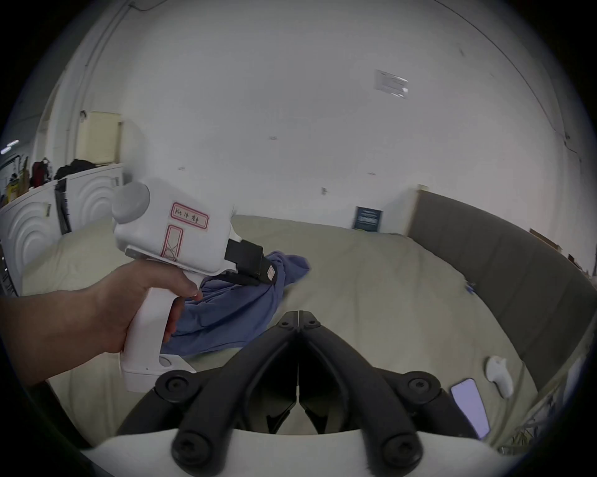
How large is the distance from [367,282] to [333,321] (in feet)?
0.638

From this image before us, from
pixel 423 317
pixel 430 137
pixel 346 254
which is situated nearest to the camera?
pixel 423 317

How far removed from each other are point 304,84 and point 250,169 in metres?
0.626

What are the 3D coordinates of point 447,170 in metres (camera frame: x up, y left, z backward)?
(0.480, -1.039, -0.879)

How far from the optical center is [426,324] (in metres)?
0.331

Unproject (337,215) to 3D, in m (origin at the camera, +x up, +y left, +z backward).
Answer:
(0.148, -0.239, -1.072)

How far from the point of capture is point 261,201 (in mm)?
1067

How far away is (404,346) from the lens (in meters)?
0.285

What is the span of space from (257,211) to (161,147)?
3.081ft

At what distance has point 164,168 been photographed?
1.004 meters

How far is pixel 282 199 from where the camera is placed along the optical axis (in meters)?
1.055

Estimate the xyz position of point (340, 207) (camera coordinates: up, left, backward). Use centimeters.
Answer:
(19.0, -25.8, -105.4)

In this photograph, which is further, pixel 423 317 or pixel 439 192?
pixel 439 192

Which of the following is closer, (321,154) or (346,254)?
(346,254)

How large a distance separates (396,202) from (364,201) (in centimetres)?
21.8

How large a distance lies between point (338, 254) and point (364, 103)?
35.57 inches

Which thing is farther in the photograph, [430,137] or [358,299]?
[430,137]

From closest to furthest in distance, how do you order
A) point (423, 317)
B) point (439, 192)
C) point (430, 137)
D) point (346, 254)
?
point (423, 317), point (346, 254), point (430, 137), point (439, 192)

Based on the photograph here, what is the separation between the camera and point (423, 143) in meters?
0.839

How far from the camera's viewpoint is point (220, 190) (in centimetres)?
105.0

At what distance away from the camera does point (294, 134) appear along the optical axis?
905 mm

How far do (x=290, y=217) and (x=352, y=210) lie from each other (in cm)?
39.1

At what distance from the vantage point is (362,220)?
1.071 metres
